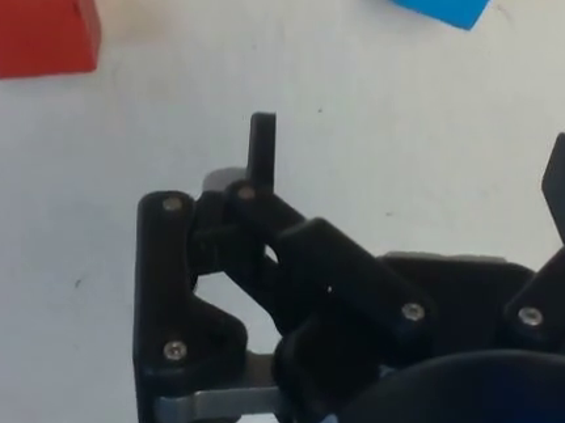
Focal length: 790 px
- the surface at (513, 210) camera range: 57.2 cm
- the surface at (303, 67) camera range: 48.4 cm
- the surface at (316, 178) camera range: 53.8 cm
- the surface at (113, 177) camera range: 52.2 cm
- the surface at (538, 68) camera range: 50.0 cm
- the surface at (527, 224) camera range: 58.3 cm
